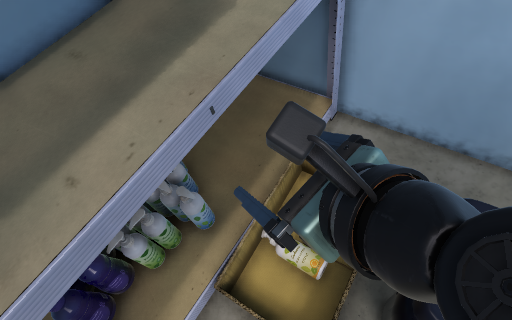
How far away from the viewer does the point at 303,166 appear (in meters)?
0.84

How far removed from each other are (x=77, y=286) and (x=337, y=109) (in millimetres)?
867

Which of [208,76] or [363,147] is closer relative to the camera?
[363,147]

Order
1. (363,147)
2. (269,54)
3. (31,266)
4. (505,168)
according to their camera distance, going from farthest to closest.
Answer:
(505,168), (269,54), (31,266), (363,147)

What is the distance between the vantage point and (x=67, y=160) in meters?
0.39

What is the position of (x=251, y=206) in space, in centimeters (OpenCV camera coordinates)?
(-0.4, 4.4, 27.6)

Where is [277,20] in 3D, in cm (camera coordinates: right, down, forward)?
(3.6, -23.1, 48.3)

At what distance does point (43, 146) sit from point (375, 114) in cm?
82.1

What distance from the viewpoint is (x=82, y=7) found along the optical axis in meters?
0.61

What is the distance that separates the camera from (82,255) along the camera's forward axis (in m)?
0.34

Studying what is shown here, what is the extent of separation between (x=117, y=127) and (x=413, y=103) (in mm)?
721

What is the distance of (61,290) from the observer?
1.083 feet

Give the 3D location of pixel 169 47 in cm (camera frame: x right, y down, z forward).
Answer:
(-14.6, -19.0, 49.3)

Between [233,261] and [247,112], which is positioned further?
[247,112]

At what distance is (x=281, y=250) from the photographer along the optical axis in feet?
2.29

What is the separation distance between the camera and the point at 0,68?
0.54 metres

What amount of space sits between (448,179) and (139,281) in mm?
834

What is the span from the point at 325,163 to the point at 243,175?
26.41 inches

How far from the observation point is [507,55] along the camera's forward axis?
56.7 cm

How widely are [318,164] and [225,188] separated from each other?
66.8cm

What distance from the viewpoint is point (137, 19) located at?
0.56 metres

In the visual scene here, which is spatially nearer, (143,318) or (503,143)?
(143,318)

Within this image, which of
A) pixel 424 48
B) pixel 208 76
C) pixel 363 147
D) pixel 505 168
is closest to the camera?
pixel 363 147
